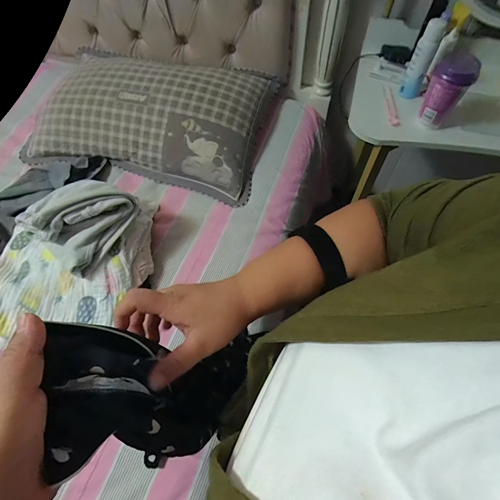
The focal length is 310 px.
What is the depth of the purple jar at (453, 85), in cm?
65.1
